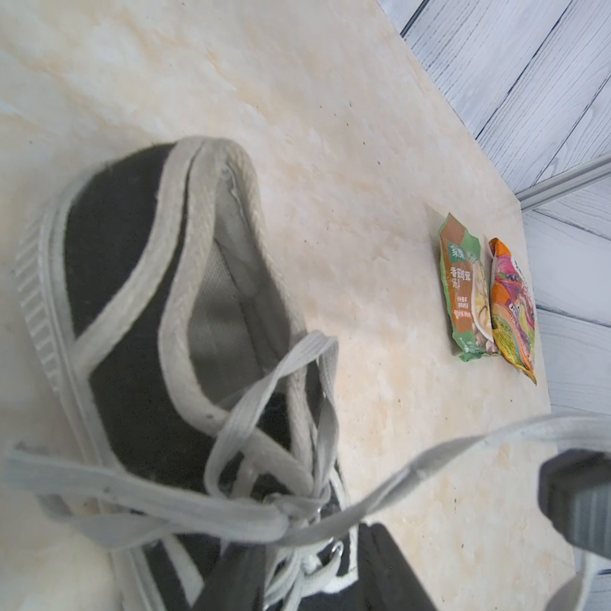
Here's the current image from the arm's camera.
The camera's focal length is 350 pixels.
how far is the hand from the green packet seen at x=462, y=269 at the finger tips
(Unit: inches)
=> The fingertips are 14.2 in from the green packet seen at x=462, y=269.
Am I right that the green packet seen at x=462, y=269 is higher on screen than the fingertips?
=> Yes.
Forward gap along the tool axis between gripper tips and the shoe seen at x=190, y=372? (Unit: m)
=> 0.016 m in the pointing direction.
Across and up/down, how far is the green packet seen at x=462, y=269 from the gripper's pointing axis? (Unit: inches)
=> To line the gripper up with the green packet seen at x=462, y=269 in its own frame, it should move 7.0 in right and 1.1 in down.
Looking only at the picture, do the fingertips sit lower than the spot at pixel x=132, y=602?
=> No.
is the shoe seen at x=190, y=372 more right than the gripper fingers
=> no
